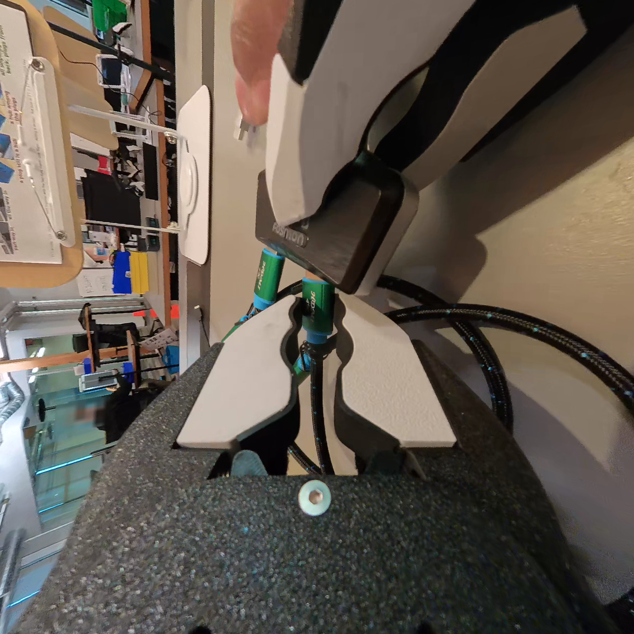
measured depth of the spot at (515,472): 6 centimetres
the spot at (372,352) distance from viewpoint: 9 centimetres
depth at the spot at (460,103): 8 centimetres
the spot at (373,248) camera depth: 8 centimetres
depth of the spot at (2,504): 469 centimetres
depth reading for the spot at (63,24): 134 centimetres
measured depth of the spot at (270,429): 7 centimetres
